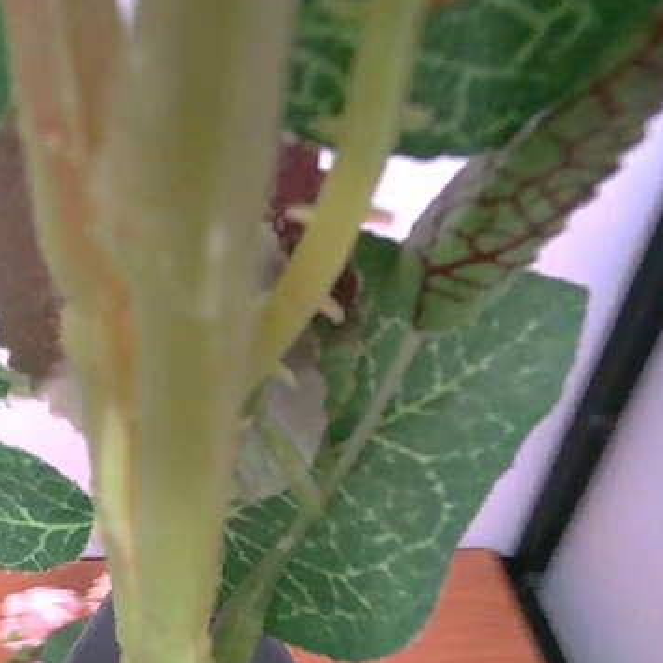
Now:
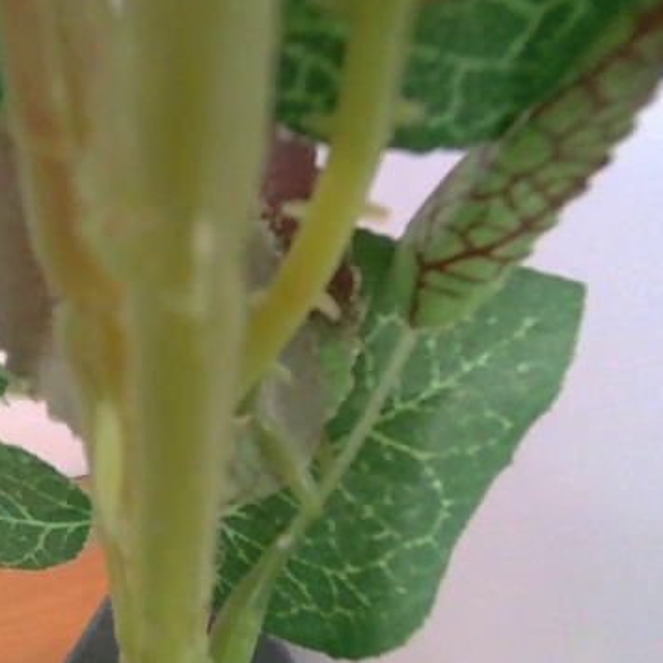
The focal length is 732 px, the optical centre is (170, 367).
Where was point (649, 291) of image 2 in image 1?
out of view
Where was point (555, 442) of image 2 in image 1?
out of view
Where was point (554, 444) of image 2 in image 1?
out of view
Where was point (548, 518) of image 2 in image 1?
out of view
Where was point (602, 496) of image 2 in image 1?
out of view
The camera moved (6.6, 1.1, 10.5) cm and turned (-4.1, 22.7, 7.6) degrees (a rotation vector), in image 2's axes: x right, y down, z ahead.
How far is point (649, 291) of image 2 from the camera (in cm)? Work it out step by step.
In image 1: out of view, so can't triangulate
Depth ≈ 28.3 cm
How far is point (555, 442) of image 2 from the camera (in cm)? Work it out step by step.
In image 1: out of view, so can't triangulate
Depth ≈ 33.3 cm
